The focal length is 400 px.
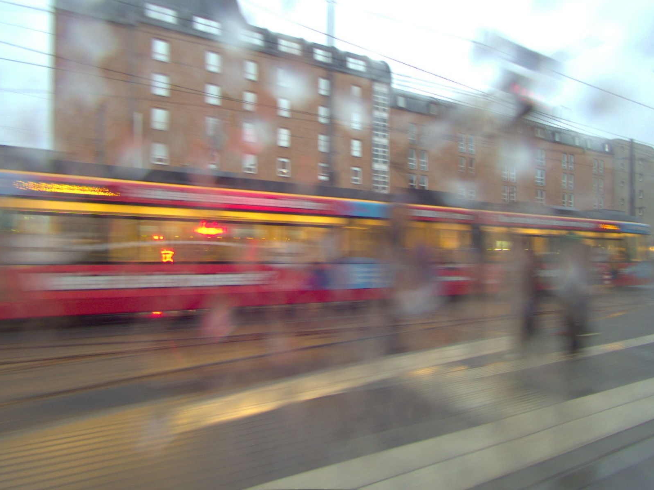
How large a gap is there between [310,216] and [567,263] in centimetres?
623

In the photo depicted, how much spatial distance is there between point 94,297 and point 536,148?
8070 mm

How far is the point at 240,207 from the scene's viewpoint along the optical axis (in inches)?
377

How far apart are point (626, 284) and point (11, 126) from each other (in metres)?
20.1

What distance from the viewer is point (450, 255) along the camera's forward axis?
1292 cm

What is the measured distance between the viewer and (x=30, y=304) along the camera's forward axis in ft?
24.4

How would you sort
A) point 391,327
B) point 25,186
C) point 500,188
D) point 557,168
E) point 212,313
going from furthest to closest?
point 557,168, point 391,327, point 212,313, point 25,186, point 500,188

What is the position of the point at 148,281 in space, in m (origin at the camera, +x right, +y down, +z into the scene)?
(-3.83, 0.76, 8.51)

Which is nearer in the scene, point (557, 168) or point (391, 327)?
point (391, 327)

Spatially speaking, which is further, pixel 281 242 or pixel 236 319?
pixel 281 242

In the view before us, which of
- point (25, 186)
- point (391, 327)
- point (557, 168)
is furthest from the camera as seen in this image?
point (557, 168)

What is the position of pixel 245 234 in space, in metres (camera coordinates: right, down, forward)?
(-1.99, -0.25, 9.72)

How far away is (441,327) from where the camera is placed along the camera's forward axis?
12541mm

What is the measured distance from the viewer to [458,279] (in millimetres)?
13034

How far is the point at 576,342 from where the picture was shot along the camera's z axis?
5.77m

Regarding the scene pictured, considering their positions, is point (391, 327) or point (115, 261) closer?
point (115, 261)

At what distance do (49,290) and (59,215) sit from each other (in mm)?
1425

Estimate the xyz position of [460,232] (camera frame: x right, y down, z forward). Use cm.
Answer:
(433, -40, 1330)

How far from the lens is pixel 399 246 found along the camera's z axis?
1206 centimetres

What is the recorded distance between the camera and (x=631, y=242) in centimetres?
1638

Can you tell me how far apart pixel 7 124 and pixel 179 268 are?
158 inches

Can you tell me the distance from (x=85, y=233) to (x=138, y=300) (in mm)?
1659

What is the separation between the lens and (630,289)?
16378mm
